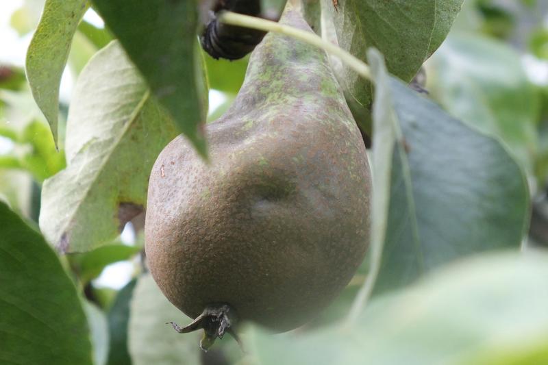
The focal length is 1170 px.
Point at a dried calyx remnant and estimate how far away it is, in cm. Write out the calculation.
Pixel: (212, 324)
Opposite edges: (177, 331), (237, 319)
Size in pixels = sqrt((237 - 177)^2 + (331 - 319)^2) = 61 px
Real size ≈ 1.7 cm
Depth = focal length * real size / size in pixels = 1170 * 1.7 / 61 = 32.6 cm
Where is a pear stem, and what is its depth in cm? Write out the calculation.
Pixel: (299, 35)
Opposite edges: (222, 12), (368, 67)
Size in pixels = sqrt((368 - 222)^2 + (67 - 12)^2) = 156 px
Real size ≈ 4.5 cm
Depth = focal length * real size / size in pixels = 1170 * 4.5 / 156 = 33.8 cm
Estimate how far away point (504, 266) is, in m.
0.210
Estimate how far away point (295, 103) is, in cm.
34.2
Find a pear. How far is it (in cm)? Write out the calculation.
Pixel: (263, 199)
Opposite edges: (208, 344), (309, 29)
Size in pixels = sqrt((309 - 208)^2 + (344 - 29)^2) = 331 px
Real size ≈ 9.1 cm
Depth = focal length * real size / size in pixels = 1170 * 9.1 / 331 = 32.2 cm
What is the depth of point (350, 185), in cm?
32.3
